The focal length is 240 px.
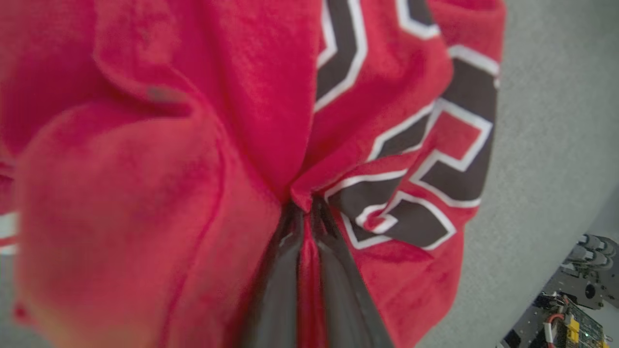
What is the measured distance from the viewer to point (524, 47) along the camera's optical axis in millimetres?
145

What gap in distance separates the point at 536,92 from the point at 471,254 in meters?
0.112

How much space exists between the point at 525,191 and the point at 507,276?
5.4 centimetres

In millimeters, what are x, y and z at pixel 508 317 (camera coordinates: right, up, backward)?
(129, -96, -145)

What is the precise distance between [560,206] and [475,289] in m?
0.084

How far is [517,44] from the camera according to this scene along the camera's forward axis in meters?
0.144

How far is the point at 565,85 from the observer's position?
0.492 ft

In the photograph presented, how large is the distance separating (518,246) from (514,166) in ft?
0.165

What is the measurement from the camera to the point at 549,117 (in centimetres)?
14.6

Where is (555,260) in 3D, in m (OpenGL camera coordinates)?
(0.169, -0.063, -0.151)

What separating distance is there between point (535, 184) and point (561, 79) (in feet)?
0.249

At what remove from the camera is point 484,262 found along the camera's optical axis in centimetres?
13.7

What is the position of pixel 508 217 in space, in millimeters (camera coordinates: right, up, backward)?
(122, -30, -140)

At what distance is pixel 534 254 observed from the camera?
14.5 centimetres

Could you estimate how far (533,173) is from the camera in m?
0.143

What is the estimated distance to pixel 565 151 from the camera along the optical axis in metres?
0.149

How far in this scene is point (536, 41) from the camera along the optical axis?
0.481ft
